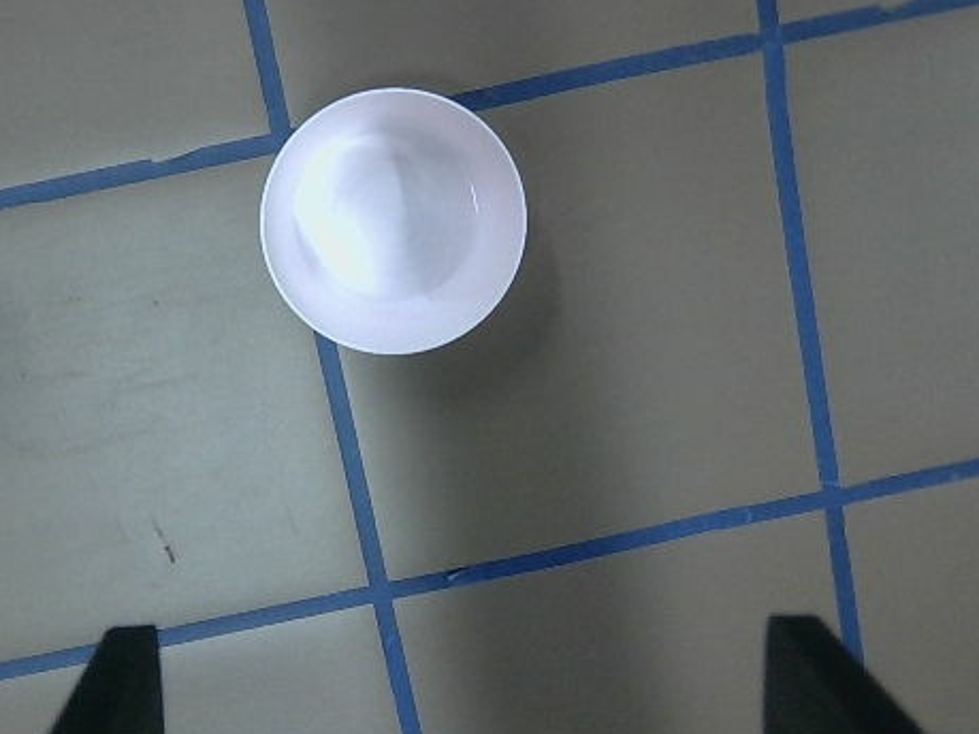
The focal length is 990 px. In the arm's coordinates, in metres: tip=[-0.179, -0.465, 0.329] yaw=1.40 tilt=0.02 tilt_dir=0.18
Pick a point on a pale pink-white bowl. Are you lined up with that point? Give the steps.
Pale pink-white bowl: at (393, 218)
Going straight down, the gripper lands at: (406, 323)
Gap right in the image ≈ -0.005 m
Gap up in the image ≈ 0.048 m
Image right, in the arm's axes = (cos(yaw), sin(yaw)) = (cos(1.40), sin(1.40)) = (0.170, 0.985)
Image up, in the arm's axes = (-sin(yaw), cos(yaw)) = (-0.985, 0.170)
Move = gap right · image right + gap up · image up = -0.005 · (0.170, 0.985) + 0.048 · (-0.985, 0.170) = (-0.048, 0.003) m
Target = tip + move = (-0.179, -0.465) + (-0.048, 0.003) = (-0.227, -0.462) m
Length of the move = √((-0.048)² + 0.003²) = 0.048 m
Lined up (within 0.02 m)? 0.048 ≥ 0.02, so no
